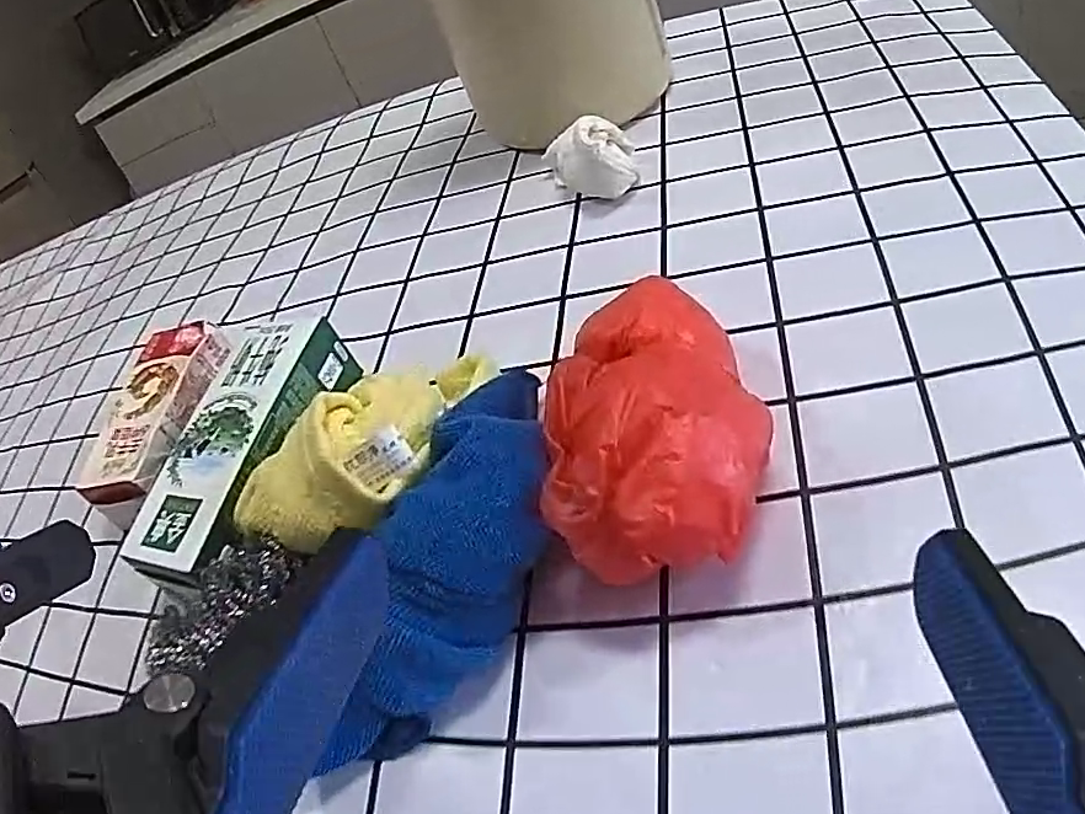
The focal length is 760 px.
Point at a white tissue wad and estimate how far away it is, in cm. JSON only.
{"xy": [593, 155], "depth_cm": 36.2}
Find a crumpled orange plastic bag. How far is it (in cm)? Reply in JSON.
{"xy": [652, 438], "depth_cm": 19.9}
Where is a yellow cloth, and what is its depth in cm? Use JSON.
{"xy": [346, 461], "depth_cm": 21.7}
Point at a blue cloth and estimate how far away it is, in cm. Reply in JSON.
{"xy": [457, 541], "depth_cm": 19.9}
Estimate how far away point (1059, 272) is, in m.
0.267
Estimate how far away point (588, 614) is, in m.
0.222
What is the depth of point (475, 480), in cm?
20.9
